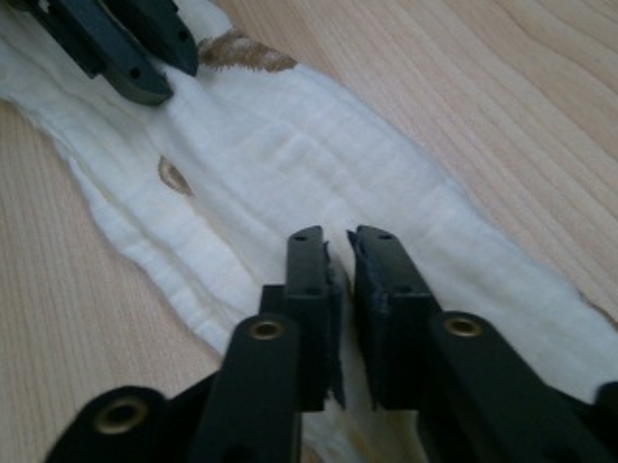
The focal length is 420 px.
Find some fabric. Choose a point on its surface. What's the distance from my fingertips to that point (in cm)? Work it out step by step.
Where the fingertips would meet: at (337, 255), depth ≈ 11.2 cm
Fabric: at (263, 159), depth ≈ 11.4 cm
Forward = object depth − fingertip depth = 11.4 − 11.2 = 0.2 cm
Right of the fingertips ≈ -2.0 cm
Down from the fingertips ≈ -2.6 cm
Straight-line distance = √(forward² + right² + down²) = √(0.2² + (-2.0)² + (-2.6)²) = 3.3 cm
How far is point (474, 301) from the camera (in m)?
0.092
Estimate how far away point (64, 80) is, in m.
0.158
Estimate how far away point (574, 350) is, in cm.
8.5
